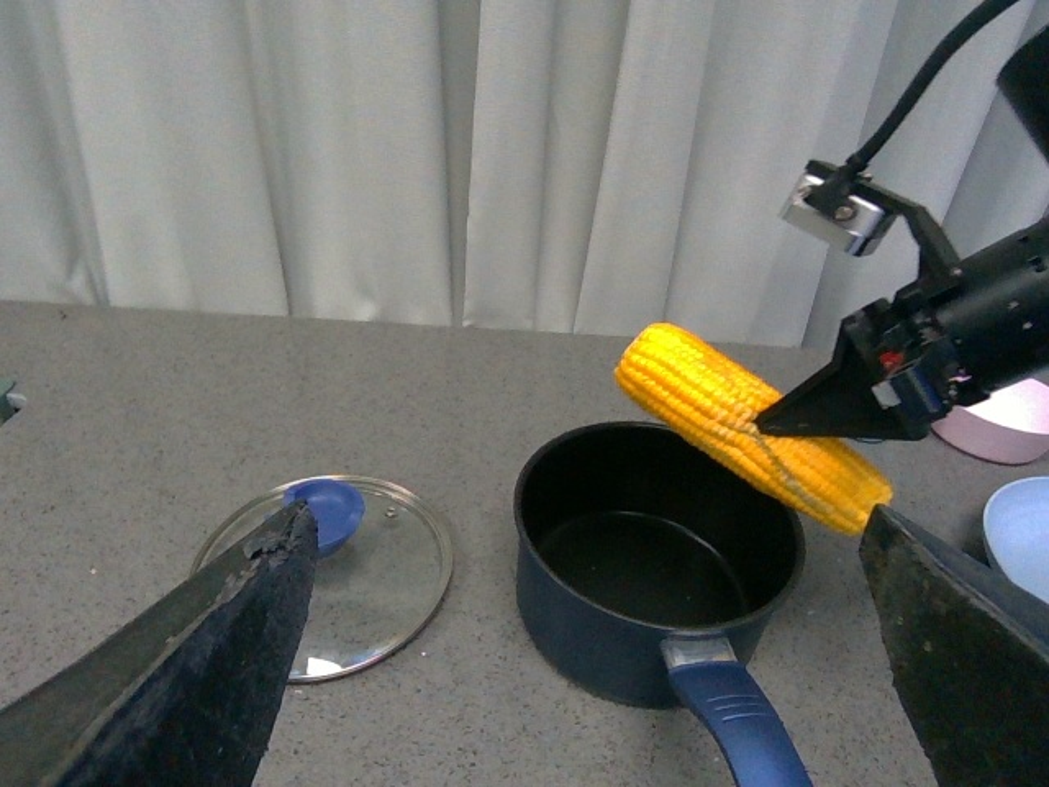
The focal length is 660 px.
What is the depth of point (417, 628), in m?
0.397
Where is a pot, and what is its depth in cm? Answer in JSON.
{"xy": [658, 564], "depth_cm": 45.1}
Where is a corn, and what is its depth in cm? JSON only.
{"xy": [672, 373], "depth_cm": 33.7}
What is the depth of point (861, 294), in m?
0.724
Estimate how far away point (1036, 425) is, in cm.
60.2
